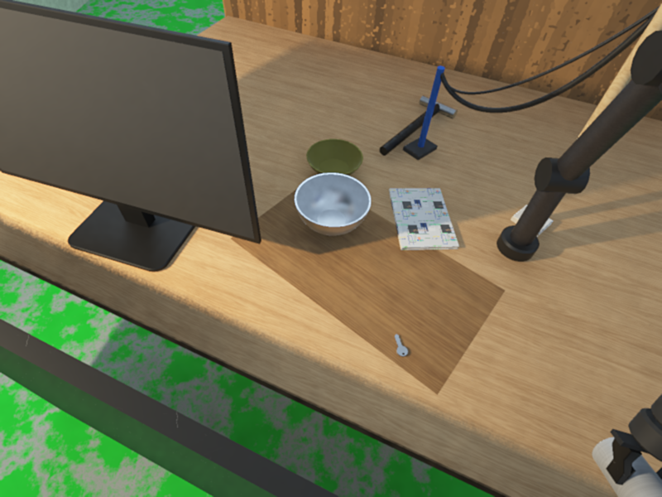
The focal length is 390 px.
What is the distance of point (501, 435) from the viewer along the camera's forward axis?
0.60 metres

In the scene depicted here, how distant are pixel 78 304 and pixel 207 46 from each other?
5.289 ft

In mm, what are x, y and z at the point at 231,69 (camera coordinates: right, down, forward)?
(-118, -211, 465)

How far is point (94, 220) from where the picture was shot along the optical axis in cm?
81.8

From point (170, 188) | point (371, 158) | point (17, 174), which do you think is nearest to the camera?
point (170, 188)

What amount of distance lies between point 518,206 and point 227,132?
687mm

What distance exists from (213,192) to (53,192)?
0.49 m

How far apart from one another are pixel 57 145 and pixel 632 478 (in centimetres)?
95.5

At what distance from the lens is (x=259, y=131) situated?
105.1 cm

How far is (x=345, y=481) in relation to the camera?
130.8 centimetres

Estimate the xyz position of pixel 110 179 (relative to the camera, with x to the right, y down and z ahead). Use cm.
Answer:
(-39.5, -12.4, 70.6)

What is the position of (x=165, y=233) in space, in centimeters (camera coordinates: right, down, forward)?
(-33.7, -3.1, 80.5)

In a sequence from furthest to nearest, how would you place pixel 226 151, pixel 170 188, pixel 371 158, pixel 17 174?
pixel 371 158
pixel 17 174
pixel 170 188
pixel 226 151

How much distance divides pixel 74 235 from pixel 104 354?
3.120 ft

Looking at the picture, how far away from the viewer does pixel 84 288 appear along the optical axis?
0.73 m

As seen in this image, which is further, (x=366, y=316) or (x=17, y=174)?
(x=17, y=174)

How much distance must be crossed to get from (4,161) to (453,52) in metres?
1.23

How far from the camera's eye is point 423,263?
31.29 inches

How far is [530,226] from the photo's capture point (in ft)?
2.45

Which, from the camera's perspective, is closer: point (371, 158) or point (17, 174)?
point (17, 174)

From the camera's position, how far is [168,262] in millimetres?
765

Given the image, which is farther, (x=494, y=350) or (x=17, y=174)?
(x=17, y=174)

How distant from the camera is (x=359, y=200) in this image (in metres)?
0.85
